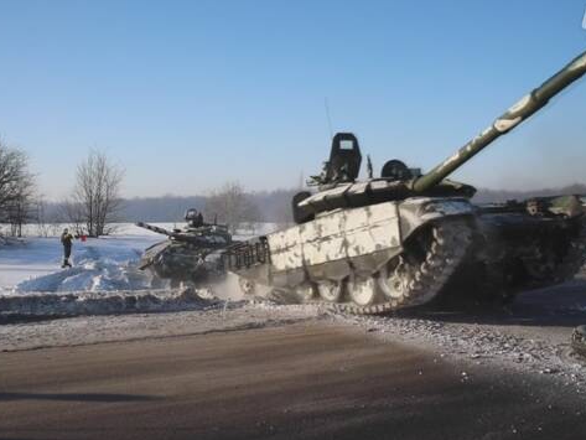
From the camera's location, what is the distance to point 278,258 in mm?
14715

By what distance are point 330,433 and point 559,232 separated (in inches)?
335

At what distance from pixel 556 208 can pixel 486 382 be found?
6.51 meters

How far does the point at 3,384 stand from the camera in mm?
6531

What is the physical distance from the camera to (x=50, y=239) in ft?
152

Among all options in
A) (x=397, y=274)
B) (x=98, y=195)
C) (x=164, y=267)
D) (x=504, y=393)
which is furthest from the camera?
(x=98, y=195)

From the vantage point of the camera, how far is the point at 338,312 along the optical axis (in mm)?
11367

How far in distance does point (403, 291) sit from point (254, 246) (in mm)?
5376

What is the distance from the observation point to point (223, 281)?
62.7ft

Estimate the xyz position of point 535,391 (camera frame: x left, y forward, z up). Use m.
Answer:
(-2.08, 6.10, -1.47)

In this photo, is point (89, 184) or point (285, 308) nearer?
point (285, 308)

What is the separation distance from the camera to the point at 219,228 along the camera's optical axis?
2194 cm

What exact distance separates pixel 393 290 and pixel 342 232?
4.62ft

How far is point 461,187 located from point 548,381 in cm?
681

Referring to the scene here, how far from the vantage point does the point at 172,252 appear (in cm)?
2016

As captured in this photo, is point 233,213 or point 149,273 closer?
point 149,273

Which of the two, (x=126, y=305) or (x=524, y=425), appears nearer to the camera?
(x=524, y=425)

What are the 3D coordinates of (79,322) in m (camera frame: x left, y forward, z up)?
(3.33, 11.05, -1.61)

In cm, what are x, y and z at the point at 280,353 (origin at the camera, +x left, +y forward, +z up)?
(14, 796, -150)

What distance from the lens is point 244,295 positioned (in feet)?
55.8

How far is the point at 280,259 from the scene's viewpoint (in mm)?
14614

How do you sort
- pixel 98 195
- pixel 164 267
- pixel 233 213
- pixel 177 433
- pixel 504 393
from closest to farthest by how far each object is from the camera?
pixel 177 433 → pixel 504 393 → pixel 164 267 → pixel 98 195 → pixel 233 213

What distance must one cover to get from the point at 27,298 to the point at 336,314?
21.0 ft
